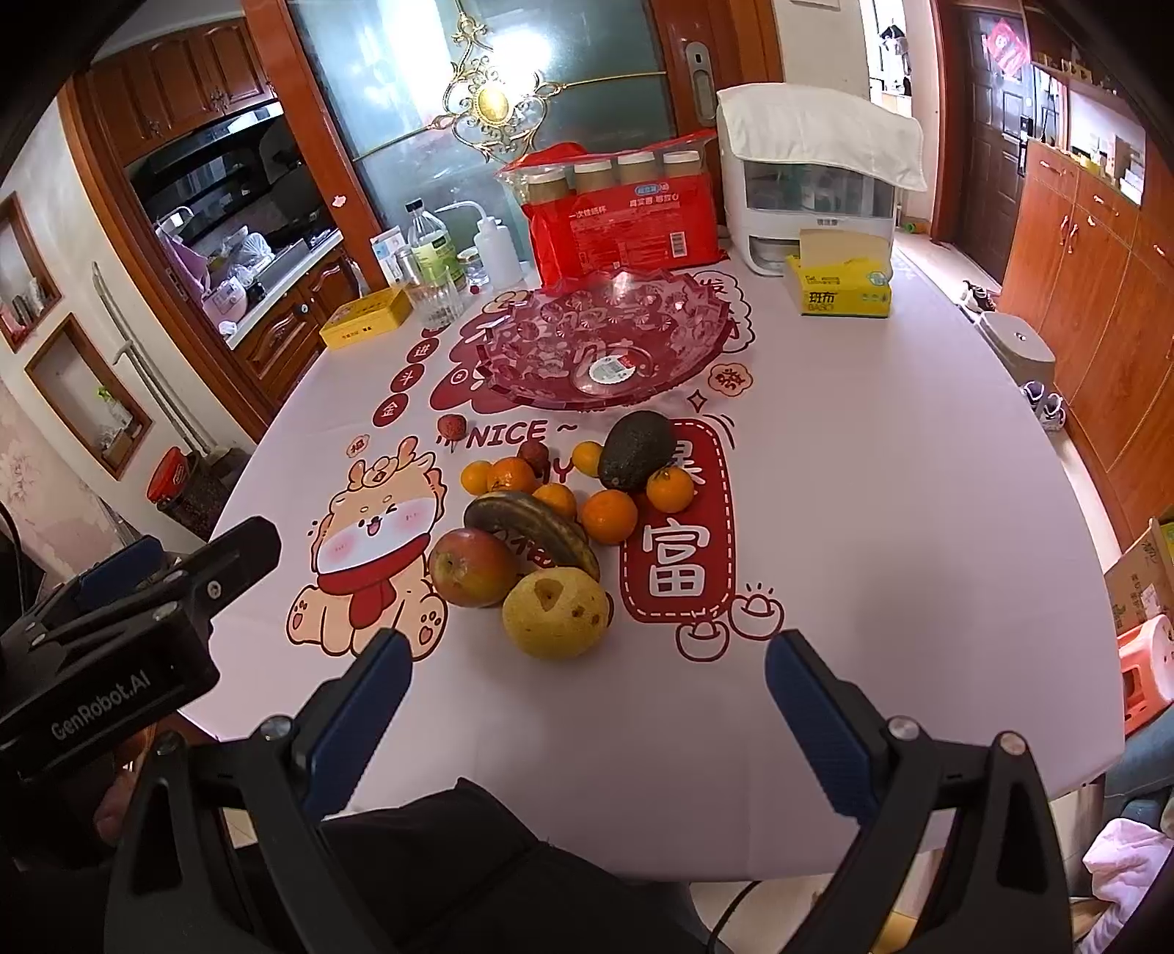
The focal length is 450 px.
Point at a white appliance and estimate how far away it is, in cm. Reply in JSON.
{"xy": [808, 157], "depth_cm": 38.5}
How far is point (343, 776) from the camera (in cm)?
7.0
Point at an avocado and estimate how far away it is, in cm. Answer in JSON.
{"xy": [642, 445], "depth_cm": 36.8}
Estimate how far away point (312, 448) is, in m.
0.566
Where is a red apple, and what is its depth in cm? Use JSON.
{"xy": [470, 564], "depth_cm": 32.9}
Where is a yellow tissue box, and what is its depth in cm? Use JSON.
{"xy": [850, 289], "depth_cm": 45.6}
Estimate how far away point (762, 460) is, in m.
0.392
